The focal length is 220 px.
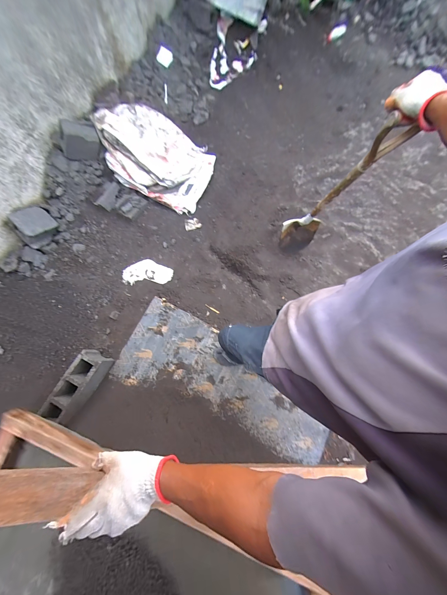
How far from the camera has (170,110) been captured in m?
1.71

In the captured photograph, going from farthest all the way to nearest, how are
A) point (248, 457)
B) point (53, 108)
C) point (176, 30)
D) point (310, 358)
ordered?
point (176, 30) > point (53, 108) > point (248, 457) > point (310, 358)

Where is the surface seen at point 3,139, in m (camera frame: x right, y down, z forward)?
(-1.161, -0.833, 1.140)

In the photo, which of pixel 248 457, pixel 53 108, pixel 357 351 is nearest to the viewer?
pixel 357 351

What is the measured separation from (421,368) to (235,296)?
1260 mm

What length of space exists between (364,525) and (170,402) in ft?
3.85

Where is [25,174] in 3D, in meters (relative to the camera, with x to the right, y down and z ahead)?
(-1.169, -0.729, 1.275)

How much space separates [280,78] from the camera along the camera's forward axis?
1.73 meters

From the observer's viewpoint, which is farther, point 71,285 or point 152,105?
point 152,105

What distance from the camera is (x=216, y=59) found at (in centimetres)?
176.3

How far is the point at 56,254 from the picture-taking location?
1.39m

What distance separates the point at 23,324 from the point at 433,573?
1.64 m

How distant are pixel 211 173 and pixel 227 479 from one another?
171.6 cm

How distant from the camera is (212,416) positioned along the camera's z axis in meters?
1.17

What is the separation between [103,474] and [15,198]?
162.8cm

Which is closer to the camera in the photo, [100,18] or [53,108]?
[53,108]

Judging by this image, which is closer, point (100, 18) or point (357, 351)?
point (357, 351)

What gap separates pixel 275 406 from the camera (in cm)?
119.3

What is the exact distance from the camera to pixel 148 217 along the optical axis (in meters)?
1.48

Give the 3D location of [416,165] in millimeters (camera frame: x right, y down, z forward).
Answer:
(1347, -924, 1505)

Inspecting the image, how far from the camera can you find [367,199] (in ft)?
4.83

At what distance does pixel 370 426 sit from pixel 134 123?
1846 mm

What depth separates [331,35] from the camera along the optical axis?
5.402 feet
